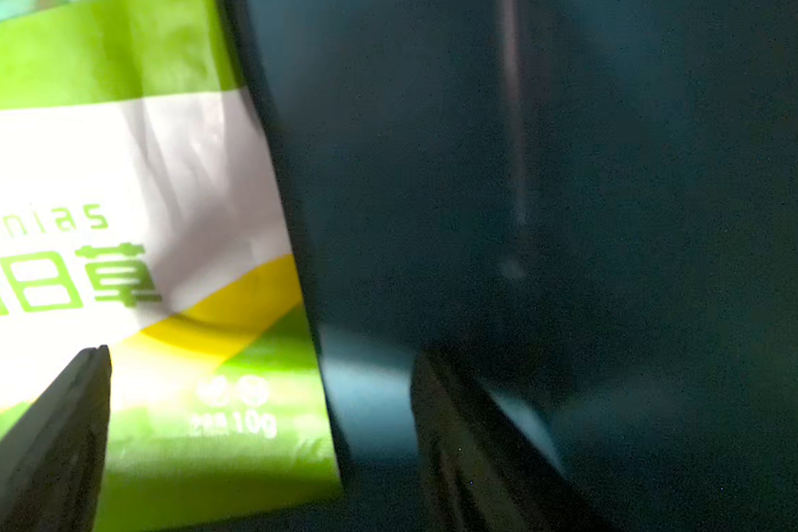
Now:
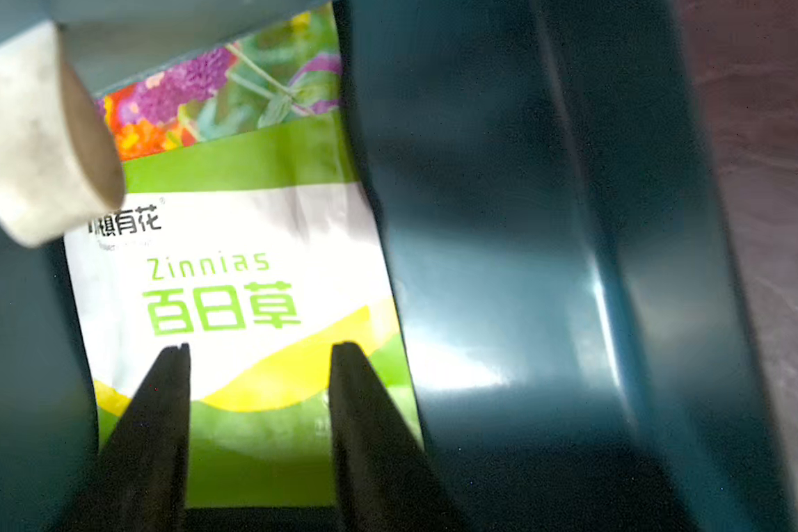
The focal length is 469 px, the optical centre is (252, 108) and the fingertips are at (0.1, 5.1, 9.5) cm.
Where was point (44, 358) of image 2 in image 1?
out of view
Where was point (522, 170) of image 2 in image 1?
[455, 57]
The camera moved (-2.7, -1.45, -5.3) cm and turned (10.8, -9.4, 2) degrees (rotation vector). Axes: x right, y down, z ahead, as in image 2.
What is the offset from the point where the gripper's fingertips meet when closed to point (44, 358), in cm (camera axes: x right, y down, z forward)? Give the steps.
In image 1: out of view, so can't triangulate
Depth ≈ 16.8 cm
Right of the camera ≈ -7.5 cm
Down from the camera ≈ 8.4 cm
From the fingertips = (right, down, depth) − fingertips = (-7.5, 8.4, 16.8) − (0.1, 5.1, 9.5) = (-7.6, 3.3, 7.3) cm
Between the fingers? no
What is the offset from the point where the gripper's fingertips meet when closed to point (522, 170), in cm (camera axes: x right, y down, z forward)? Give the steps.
In image 1: (455, 57)
Lens distortion: small, but non-square pixels can throw off triangulation
Depth ≈ 13.9 cm
Right of the camera = (x − centre x) × depth ÷ focal length = (522 − 252) × 13.9 ÷ 469 = 8.0 cm
Down from the camera = (y − centre y) × depth ÷ focal length = (170 − 108) × 13.9 ÷ 469 = 1.8 cm
From the fingertips = (right, down, depth) − fingertips = (8.0, 1.8, 13.9) − (0.1, 5.1, 9.5) = (7.9, -3.3, 4.4) cm
Between the fingers? no
